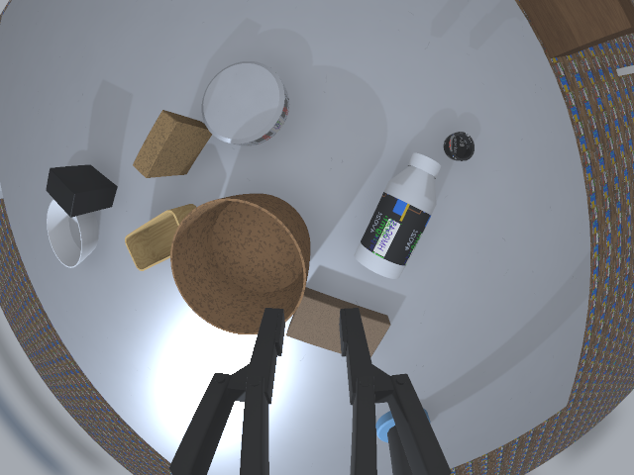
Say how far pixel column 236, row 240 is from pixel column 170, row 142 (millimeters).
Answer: 126
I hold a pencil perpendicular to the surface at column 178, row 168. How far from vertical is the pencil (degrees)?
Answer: 90
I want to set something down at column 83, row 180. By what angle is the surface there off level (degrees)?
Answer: 90
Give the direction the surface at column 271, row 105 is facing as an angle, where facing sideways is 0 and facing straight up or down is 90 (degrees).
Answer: 89
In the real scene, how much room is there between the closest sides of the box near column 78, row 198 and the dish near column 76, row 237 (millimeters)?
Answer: 14
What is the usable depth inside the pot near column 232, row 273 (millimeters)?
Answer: 78
